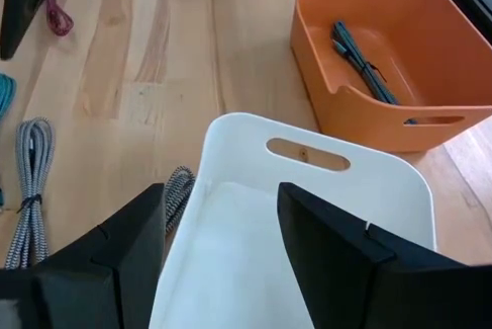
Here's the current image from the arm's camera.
The lateral move that lines the hand up with the orange bin at x=453, y=82 is 22.8 cm right.
The axial distance from the jaws to the orange bin at x=453, y=82 is 21.3 cm.
The distance between the lens and the white bin at x=227, y=288 is 22.8 cm.
